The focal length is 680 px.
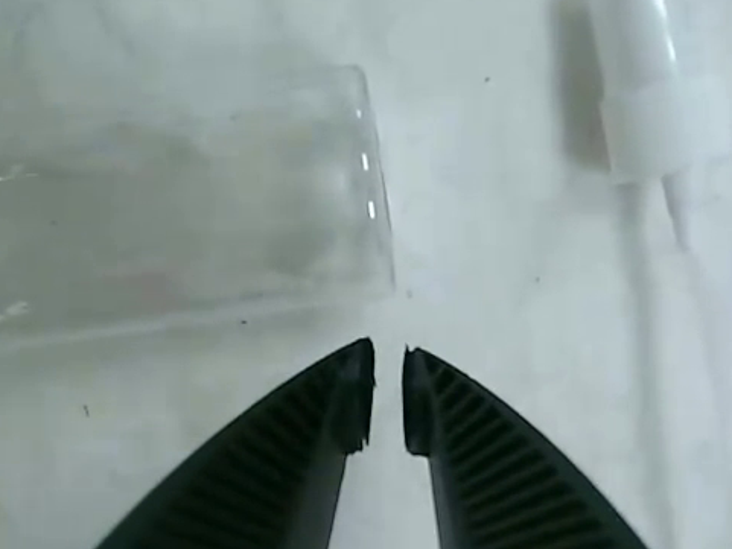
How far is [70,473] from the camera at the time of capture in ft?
0.549

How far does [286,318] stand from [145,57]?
64mm

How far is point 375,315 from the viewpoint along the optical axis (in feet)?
0.527

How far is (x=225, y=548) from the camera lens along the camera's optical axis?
3.45 inches

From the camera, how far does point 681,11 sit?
15.1cm

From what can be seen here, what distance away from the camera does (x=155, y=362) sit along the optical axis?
0.536 feet

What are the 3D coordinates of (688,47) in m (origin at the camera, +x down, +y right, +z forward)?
(-0.051, 0.072, 0.151)

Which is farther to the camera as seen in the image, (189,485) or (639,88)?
(639,88)

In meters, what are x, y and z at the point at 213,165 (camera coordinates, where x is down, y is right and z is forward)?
(-0.024, -0.033, 0.155)

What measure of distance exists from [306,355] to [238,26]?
74 millimetres

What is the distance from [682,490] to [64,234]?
0.521 feet

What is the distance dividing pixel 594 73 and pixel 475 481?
0.326ft

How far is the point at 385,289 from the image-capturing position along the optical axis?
0.159 meters

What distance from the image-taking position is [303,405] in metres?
0.118

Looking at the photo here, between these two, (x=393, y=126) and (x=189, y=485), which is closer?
(x=189, y=485)

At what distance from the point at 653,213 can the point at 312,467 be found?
10.1cm

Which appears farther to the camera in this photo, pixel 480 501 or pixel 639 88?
pixel 639 88

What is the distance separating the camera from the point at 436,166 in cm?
15.6

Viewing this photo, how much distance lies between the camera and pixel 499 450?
106mm

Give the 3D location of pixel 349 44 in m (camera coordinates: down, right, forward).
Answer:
(-0.050, -0.004, 0.153)
